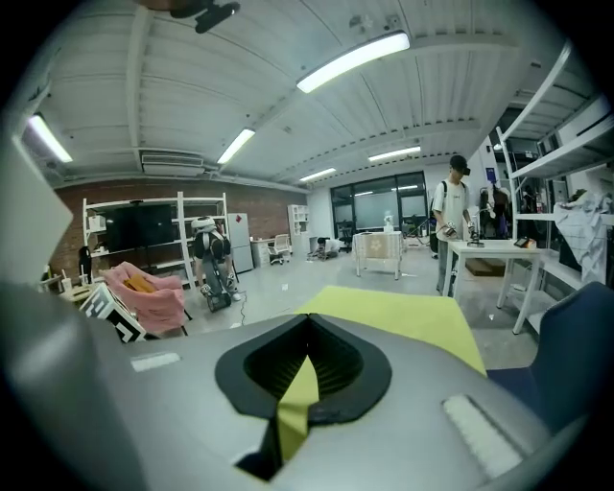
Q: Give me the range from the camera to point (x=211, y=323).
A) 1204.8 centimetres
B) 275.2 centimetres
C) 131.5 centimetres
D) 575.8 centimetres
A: C) 131.5 centimetres
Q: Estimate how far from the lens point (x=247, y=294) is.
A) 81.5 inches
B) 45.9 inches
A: A) 81.5 inches
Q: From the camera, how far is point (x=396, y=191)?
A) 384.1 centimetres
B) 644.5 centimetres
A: A) 384.1 centimetres
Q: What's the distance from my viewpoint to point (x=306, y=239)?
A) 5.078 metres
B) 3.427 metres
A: A) 5.078 metres
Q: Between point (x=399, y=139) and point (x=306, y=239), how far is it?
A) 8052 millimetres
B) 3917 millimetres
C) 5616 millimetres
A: B) 3917 millimetres
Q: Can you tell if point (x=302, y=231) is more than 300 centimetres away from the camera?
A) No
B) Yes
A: B) Yes
